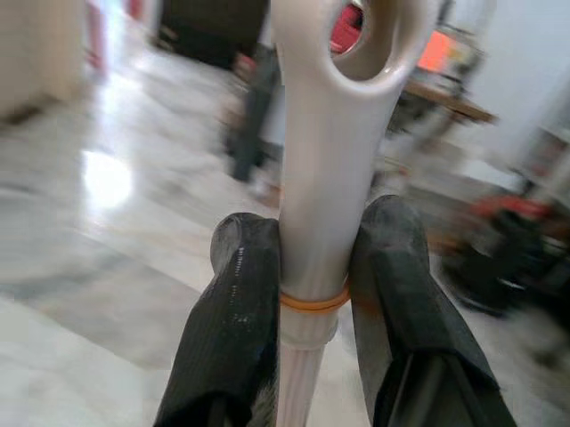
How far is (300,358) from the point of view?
0.393ft

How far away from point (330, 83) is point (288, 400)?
10.9cm

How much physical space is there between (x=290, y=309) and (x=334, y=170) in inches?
1.57

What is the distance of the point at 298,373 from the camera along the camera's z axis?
0.409 ft

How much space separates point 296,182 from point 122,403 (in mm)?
957

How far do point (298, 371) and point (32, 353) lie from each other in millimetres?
990

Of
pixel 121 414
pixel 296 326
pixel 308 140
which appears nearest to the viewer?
pixel 308 140

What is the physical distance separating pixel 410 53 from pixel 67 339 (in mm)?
1067

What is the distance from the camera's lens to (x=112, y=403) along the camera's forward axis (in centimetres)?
83.2

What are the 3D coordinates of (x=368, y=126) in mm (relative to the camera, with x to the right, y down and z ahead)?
(16, -17, 72)

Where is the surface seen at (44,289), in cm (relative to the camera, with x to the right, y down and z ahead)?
(-65.6, 20.9, 98.0)

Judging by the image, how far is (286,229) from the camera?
3.58 inches

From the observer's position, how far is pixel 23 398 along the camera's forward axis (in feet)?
2.61

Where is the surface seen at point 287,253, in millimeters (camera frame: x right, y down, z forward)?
(0, 10, 90)

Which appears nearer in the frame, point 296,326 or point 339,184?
point 339,184

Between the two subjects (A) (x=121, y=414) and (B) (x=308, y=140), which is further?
(A) (x=121, y=414)

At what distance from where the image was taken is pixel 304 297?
93 mm

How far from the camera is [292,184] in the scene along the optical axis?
84 mm

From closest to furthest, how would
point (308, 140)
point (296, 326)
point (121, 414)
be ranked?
point (308, 140), point (296, 326), point (121, 414)

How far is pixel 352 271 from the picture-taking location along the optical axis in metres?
0.09

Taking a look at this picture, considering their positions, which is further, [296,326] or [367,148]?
[296,326]

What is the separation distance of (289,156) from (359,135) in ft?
0.06

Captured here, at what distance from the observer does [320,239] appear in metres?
0.09
